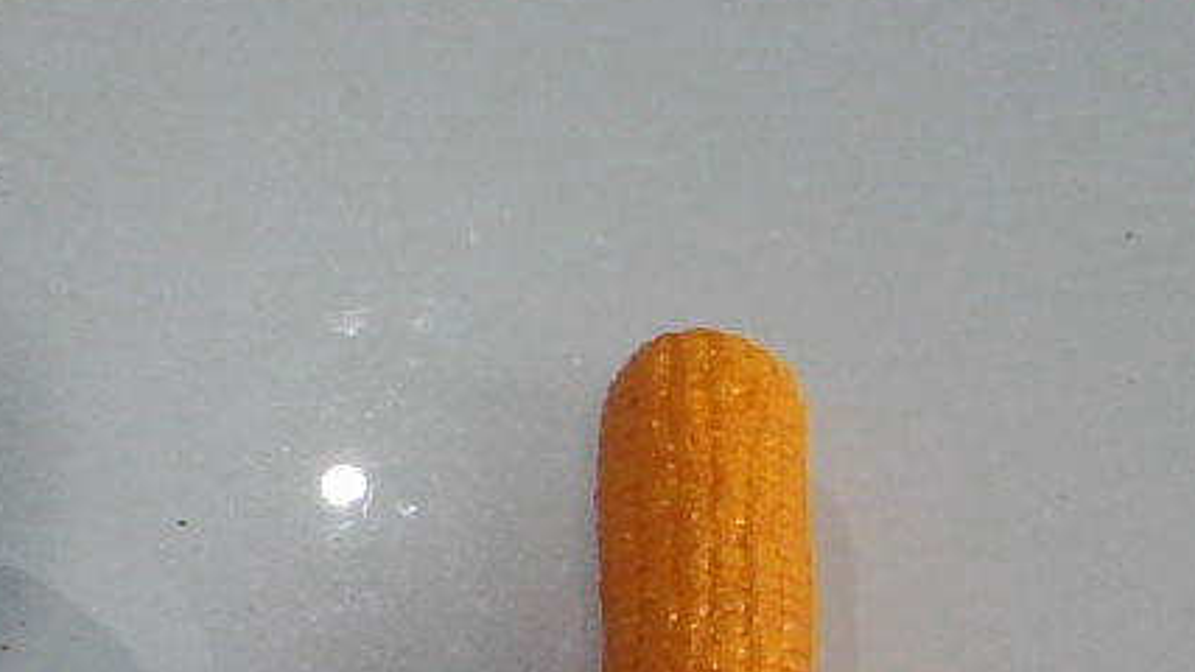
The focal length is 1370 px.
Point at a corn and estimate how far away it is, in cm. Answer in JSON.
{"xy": [706, 567], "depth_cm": 30.4}
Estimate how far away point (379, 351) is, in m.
0.398
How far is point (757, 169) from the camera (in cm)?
40.8
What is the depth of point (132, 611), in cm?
36.9
